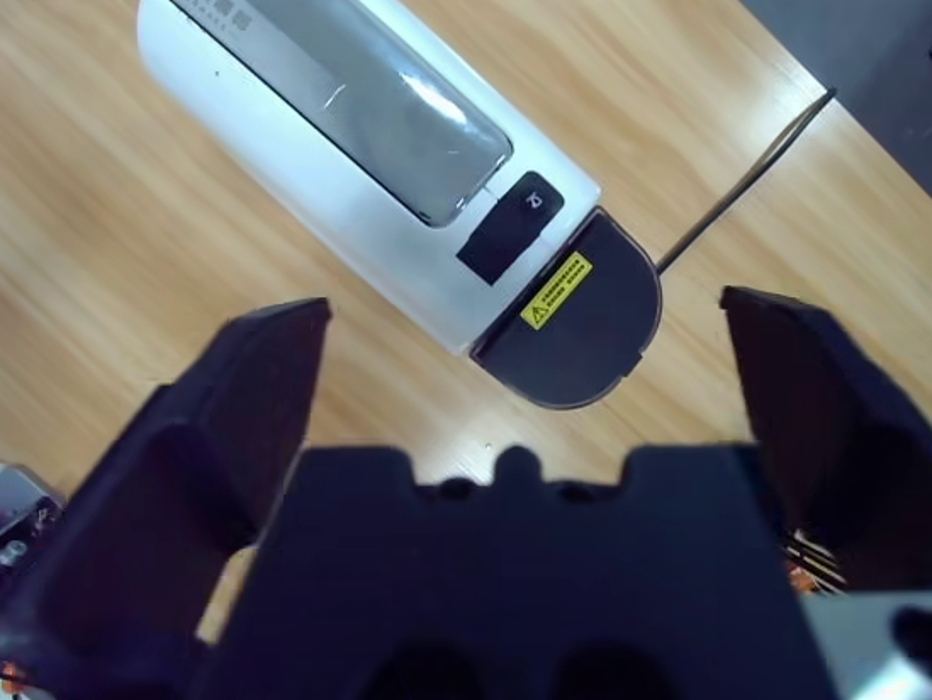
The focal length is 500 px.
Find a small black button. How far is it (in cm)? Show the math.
Position in the image: (532, 201)
Endpoints: (473, 269), (548, 183)
Apparent size = √((548 − 473)² + (269 − 183)²) = 114 px
Actual size ≈ 4.6 cm
Distance from the camera = focal length × actual size ÷ apparent size = 500 × 4.6 ÷ 114 = 20.2 cm
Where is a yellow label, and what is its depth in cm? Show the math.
Position in the image: (574, 270)
Endpoints: (528, 323), (585, 258)
Apparent size = √((585 − 528)² + (323 − 258)²) = 86 px
Actual size ≈ 4.5 cm
Distance from the camera = focal length × actual size ÷ apparent size = 500 × 4.5 ÷ 86 = 26.2 cm
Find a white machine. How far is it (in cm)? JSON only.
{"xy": [435, 189], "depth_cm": 20.0}
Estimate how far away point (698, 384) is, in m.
0.45
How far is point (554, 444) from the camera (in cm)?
42.4
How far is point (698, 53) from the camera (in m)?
0.46
